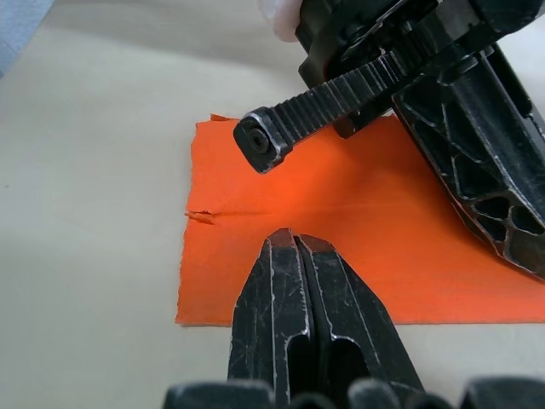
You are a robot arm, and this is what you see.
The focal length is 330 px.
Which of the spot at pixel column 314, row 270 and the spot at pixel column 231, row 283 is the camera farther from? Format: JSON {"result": "spot at pixel column 231, row 283"}
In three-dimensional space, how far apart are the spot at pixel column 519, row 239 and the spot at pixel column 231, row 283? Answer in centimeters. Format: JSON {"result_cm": 8.5}
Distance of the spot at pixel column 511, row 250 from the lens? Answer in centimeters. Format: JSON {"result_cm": 9.8}
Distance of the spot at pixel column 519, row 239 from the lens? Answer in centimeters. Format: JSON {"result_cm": 9.4}
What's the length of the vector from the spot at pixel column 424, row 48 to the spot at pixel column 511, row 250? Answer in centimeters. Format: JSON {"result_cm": 6.4}
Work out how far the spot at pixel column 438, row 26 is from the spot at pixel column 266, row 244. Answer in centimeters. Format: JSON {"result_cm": 7.1}
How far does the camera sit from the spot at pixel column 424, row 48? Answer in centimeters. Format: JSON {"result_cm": 8.8}
